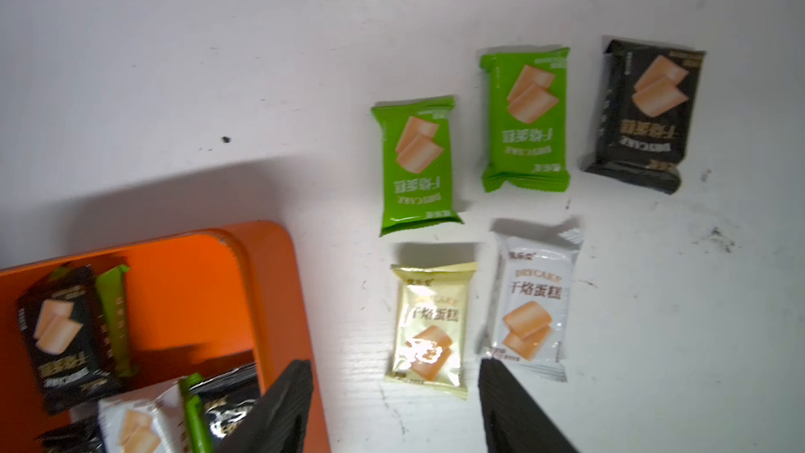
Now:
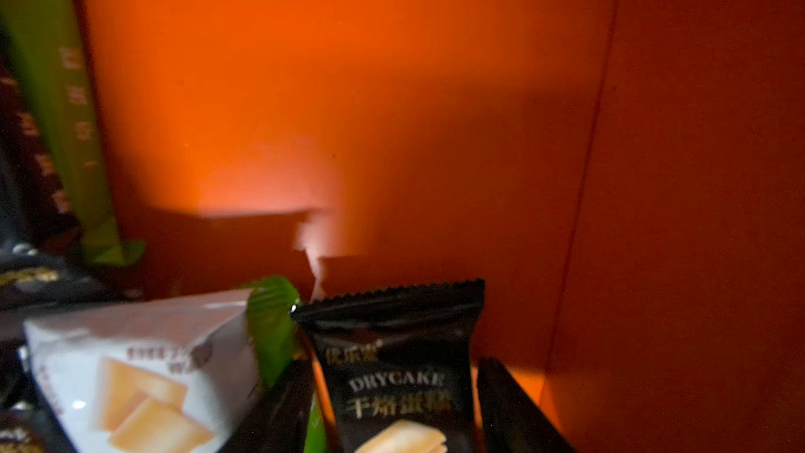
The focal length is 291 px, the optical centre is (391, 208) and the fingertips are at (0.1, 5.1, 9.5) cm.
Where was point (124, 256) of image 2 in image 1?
[131, 372]
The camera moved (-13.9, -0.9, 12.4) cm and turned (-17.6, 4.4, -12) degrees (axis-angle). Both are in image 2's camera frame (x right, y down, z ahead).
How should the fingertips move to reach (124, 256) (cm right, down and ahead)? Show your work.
In image 1: (131, 372)
Lens distortion: small, but non-square pixels can throw off triangulation
Depth by eye: about 8.4 cm
Right of the camera = (x - centre x) * depth / focal length = (124 - 391) * 8.4 / 291 = -7.7 cm
Down from the camera = (y - centre y) * depth / focal length = (256 - 208) * 8.4 / 291 = 1.4 cm
Offset = (right, down, depth) - fingertips = (-7.7, 1.4, 8.4) - (0.1, 5.1, 9.5) = (-7.8, -3.7, -1.1) cm
Between the fingers? no
